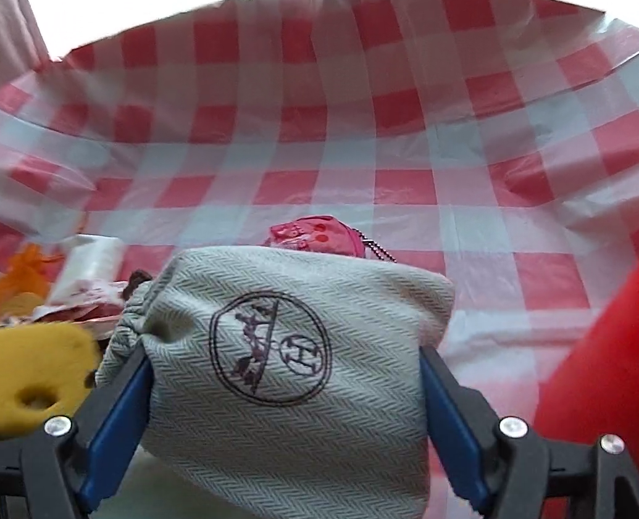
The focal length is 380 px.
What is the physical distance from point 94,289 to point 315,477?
232 millimetres

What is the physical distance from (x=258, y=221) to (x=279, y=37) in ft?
0.757

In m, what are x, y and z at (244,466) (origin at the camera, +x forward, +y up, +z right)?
(0.091, -0.056, -0.019)

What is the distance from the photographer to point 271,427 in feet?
0.300

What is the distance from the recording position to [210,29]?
38.3cm

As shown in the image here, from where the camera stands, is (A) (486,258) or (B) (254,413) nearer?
(B) (254,413)

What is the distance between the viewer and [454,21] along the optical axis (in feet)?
1.101

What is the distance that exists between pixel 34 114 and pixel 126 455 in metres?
0.542

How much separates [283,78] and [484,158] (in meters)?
0.244

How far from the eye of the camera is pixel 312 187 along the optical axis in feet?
1.160

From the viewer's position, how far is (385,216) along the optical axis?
31.3 cm

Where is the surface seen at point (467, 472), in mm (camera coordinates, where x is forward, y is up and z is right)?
(70, -47, 34)

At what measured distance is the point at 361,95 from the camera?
15.83 inches

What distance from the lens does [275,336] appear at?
101mm

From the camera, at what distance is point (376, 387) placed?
0.320ft

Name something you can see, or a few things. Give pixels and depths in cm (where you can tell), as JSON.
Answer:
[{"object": "bead chain", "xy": [376, 249]}, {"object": "dark round stamped logo", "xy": [287, 377], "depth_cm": 9.6}]

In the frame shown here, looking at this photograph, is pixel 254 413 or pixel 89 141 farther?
pixel 89 141

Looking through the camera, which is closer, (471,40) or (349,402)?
(349,402)
